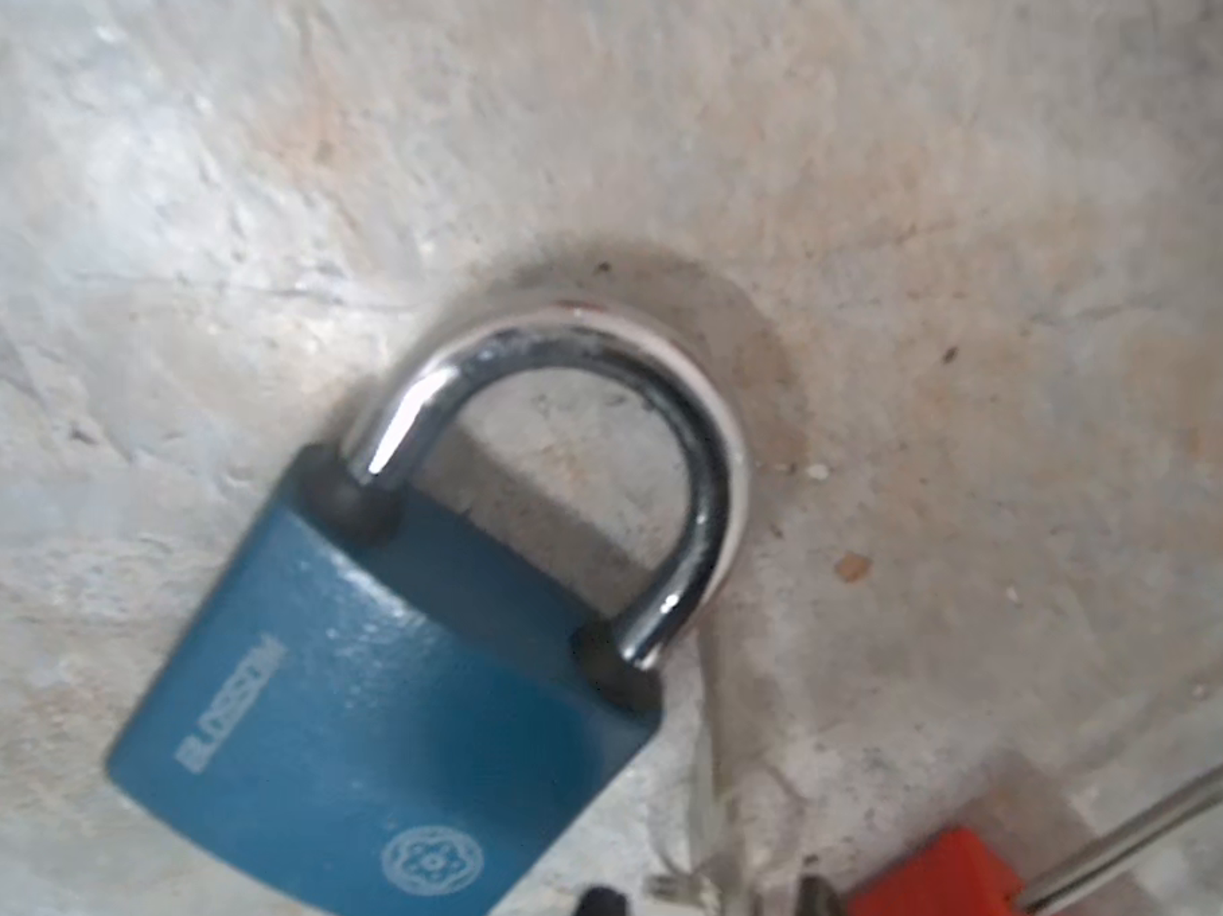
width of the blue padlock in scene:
43 mm
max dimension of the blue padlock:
68 mm
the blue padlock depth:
87 mm
